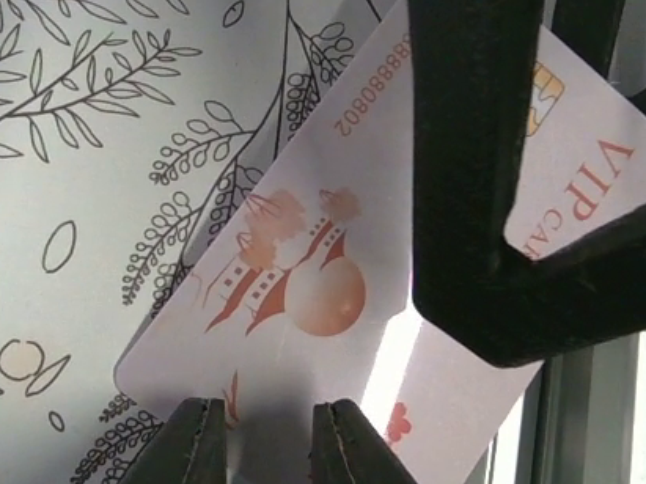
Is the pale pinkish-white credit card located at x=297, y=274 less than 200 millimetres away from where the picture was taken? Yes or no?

Yes.

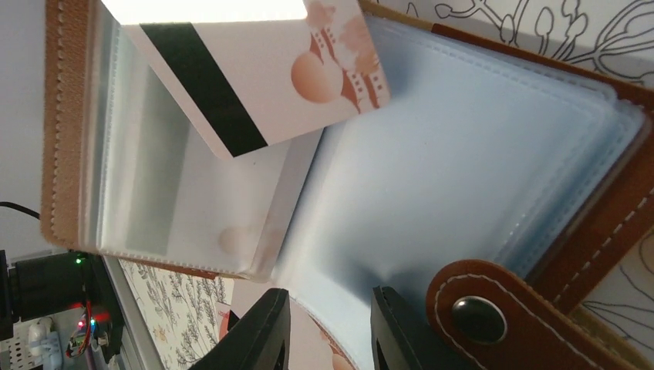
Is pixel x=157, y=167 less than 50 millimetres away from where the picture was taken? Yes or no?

No.

